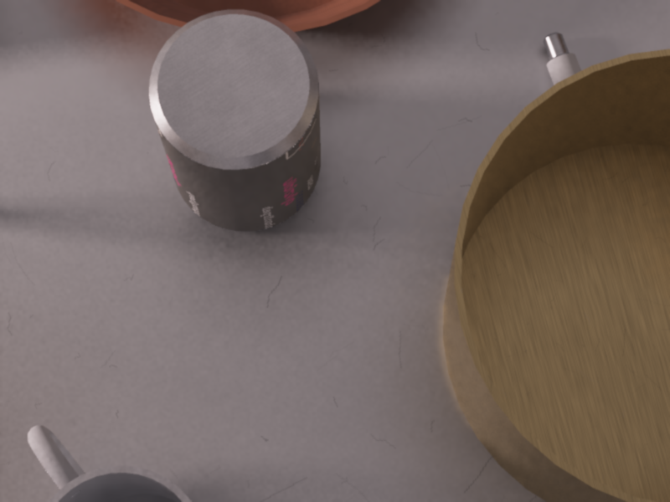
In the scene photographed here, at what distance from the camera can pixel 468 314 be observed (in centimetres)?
76.7

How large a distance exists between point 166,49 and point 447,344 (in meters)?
0.190

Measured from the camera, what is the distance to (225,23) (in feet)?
2.268

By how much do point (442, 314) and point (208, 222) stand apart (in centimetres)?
12.4

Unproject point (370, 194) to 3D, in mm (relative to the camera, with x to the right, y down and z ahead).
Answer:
(18, -28, 786)

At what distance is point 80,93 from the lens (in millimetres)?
800

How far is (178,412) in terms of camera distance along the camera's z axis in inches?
29.87

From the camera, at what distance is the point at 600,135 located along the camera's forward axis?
77.2cm

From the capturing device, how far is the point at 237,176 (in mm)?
688

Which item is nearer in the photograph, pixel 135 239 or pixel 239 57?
pixel 239 57

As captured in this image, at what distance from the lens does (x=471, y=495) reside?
2.457ft

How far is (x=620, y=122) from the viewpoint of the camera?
0.757m

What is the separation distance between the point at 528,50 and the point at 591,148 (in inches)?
2.42

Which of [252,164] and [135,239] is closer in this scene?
[252,164]

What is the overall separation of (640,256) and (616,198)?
0.102ft

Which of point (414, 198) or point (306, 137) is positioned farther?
point (414, 198)

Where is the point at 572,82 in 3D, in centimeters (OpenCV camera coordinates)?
(10.2, -7.2, 67.9)
